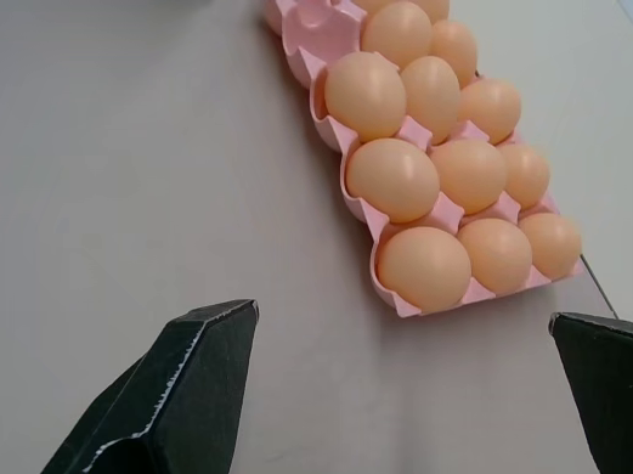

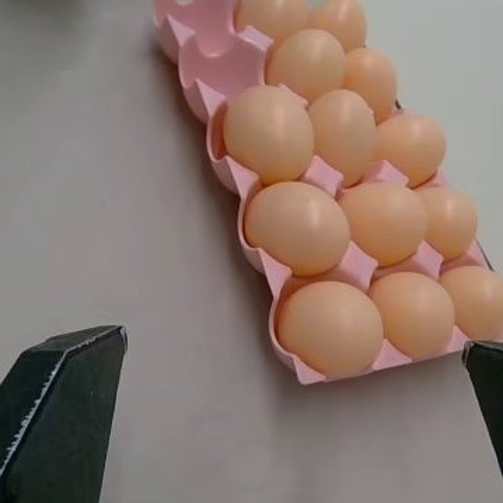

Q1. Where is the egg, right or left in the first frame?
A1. right

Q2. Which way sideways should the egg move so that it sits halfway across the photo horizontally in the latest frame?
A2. left

